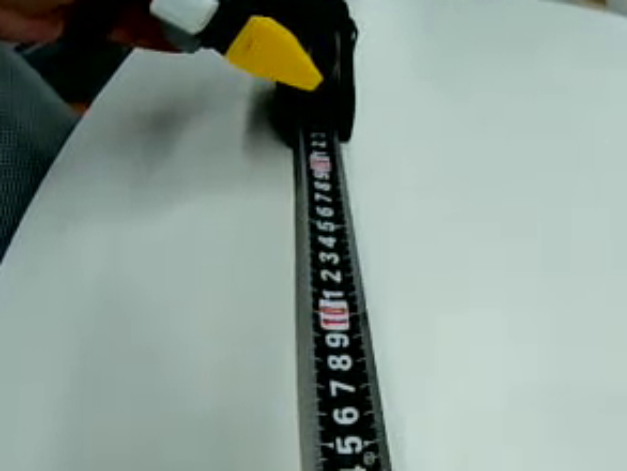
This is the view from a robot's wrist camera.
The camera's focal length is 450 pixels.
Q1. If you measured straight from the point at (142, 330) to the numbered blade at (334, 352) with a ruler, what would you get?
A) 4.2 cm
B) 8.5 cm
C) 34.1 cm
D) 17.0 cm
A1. B

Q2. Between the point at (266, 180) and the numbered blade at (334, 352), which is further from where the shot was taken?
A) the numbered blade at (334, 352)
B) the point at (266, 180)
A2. B

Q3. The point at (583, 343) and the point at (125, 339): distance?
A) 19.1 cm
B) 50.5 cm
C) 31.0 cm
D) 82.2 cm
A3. A

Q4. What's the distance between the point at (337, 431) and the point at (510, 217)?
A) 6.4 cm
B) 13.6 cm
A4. B

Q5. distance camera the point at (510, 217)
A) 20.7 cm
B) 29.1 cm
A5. A

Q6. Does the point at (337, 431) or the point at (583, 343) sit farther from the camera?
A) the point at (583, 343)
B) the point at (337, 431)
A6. A

